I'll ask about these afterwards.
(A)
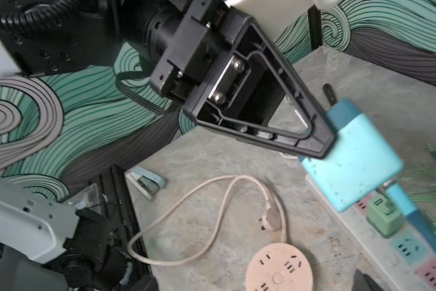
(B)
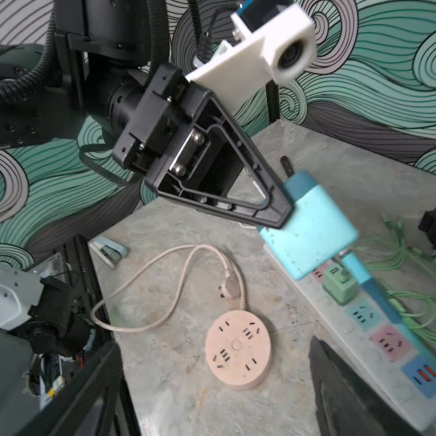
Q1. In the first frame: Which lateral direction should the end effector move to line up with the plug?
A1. Right

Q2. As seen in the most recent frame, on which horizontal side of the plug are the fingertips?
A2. Left

